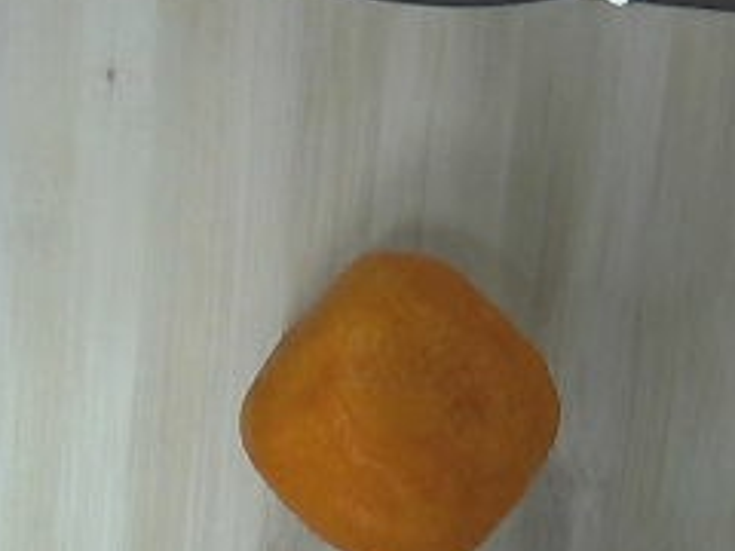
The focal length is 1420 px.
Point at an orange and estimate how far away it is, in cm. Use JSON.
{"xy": [402, 408], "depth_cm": 31.8}
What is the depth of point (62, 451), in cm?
39.3
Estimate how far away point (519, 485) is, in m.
0.332
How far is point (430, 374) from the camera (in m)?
0.319
